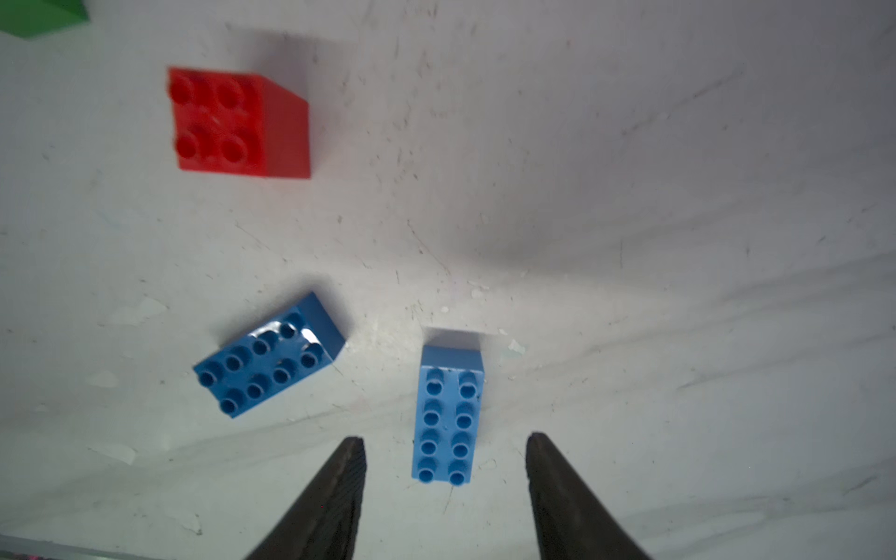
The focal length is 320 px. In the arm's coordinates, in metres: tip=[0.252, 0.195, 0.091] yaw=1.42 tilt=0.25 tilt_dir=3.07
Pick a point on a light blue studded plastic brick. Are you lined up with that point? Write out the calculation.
Light blue studded plastic brick: pixel (452, 372)
Where the gripper would land: (447, 345)
Offset right in the image: about 0.003 m
Offset up in the image: about -0.007 m
Image right, in the arm's axes = (cos(yaw), sin(yaw)) = (cos(1.42), sin(1.42)) = (0.150, 0.989)
Image up, in the arm's axes = (-sin(yaw), cos(yaw)) = (-0.989, 0.150)
Move = offset right * image right + offset up * image up = 0.003 * (0.150, 0.989) + (-0.007) * (-0.989, 0.150) = (0.007, 0.002) m
Target = tip + move = (0.252, 0.195) + (0.007, 0.002) = (0.259, 0.197) m
Distance to move = sqrt(0.007^2 + 0.002^2) = 0.007 m
Lined up (within 0.02 m)? 0.007 < 0.02, so yes
